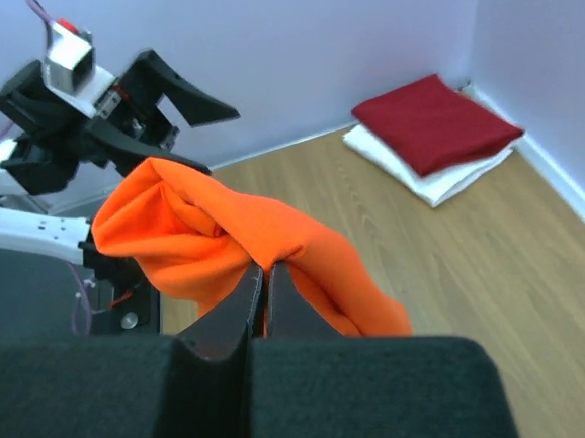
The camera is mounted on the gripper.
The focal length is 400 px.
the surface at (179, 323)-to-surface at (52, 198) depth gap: 24.4cm.
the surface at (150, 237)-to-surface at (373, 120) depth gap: 61.7cm.
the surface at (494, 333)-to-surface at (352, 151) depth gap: 27.3cm.
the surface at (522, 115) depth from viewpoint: 75.5cm.
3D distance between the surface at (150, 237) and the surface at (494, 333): 52.8cm.
